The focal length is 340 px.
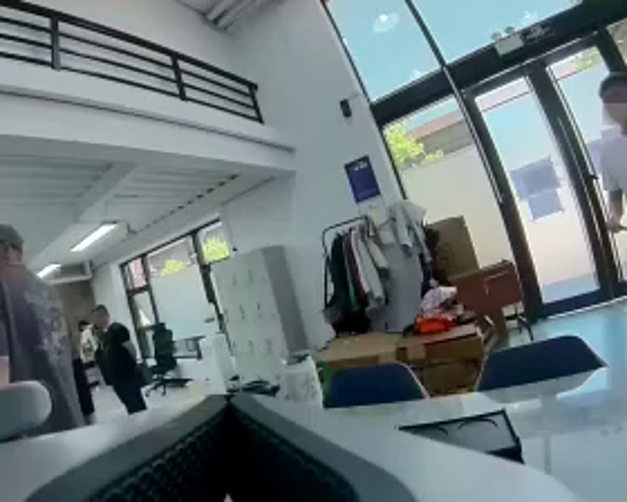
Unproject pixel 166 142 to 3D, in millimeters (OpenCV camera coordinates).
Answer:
(-1106, -839, 2341)

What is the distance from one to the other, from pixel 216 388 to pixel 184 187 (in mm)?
2683

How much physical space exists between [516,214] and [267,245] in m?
2.72

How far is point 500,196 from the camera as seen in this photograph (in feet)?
10.34

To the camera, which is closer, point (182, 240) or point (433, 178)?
point (433, 178)

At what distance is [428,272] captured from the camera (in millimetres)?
3065

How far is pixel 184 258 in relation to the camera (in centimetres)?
504.1

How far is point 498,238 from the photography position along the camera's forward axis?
10.566ft

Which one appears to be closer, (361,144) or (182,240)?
(361,144)

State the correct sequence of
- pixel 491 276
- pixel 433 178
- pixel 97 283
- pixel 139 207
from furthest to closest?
1. pixel 97 283
2. pixel 139 207
3. pixel 433 178
4. pixel 491 276

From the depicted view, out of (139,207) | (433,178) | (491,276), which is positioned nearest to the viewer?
(491,276)

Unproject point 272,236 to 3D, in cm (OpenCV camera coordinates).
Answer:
(-49.8, -17.6, 408.7)

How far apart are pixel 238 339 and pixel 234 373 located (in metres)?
0.58

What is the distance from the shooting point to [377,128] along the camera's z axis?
3486 mm

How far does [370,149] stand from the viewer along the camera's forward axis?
348.5 cm

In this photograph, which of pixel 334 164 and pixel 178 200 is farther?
pixel 178 200

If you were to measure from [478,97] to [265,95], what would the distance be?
2.44 m

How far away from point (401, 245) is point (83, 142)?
270.5 centimetres

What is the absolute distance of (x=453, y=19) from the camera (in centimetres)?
308.9

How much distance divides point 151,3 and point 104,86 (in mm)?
1950

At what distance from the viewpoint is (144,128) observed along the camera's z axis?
2186mm

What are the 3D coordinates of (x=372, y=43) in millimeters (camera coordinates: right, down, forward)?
(756, -2334, 3532)

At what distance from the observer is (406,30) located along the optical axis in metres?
3.34
